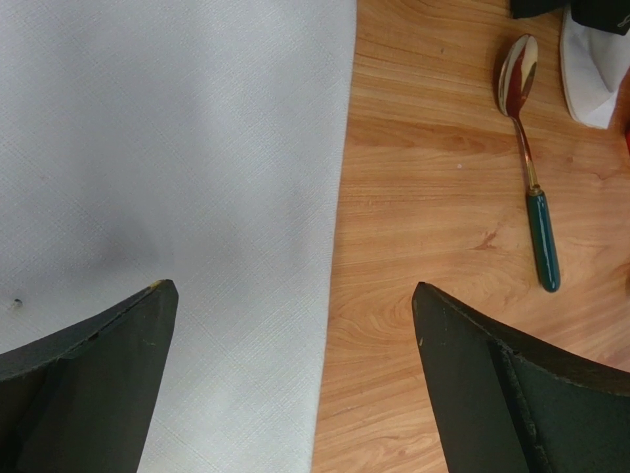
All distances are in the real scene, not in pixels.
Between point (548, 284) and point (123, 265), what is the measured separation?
29.9cm

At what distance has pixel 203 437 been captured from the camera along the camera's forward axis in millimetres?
181

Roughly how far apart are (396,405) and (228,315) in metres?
0.13

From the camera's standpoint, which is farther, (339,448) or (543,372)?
(339,448)

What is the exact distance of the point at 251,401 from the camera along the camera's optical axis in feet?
0.63

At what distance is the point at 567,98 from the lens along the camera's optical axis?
0.31 m

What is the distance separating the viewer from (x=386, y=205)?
0.23 m

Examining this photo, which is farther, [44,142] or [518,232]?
[518,232]

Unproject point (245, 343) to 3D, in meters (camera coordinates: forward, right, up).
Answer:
(0.186, -0.031, -0.047)

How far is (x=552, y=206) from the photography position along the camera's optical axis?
326mm

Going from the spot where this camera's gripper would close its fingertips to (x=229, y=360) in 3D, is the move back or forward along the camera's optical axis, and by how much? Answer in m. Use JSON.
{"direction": "forward", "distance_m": 0.034}

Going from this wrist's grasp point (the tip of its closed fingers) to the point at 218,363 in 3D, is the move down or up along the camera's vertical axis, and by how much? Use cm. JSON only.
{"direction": "down", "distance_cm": 3.4}

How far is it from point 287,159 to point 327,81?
4.1 cm

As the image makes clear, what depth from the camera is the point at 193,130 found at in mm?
159

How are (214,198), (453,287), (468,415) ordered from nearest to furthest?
1. (468,415)
2. (214,198)
3. (453,287)

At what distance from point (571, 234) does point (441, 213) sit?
0.16m

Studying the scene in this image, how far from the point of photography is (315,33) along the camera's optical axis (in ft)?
0.61

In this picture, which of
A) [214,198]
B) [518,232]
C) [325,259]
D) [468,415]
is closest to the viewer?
[468,415]

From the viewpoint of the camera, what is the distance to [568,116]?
12.62 inches

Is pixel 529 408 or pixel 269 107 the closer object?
pixel 529 408

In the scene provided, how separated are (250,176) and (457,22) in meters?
0.15

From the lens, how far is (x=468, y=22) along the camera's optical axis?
0.24 metres

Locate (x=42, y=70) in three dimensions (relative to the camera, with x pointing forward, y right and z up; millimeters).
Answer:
(128, -85, 52)

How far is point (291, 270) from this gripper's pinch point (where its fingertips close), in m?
0.05

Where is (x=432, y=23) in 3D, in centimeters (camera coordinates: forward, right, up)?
(22.6, 6.1, 11.2)

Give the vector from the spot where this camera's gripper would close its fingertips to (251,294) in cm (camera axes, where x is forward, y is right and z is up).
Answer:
(3.6, -2.0, -0.5)

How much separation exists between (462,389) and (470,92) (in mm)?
196
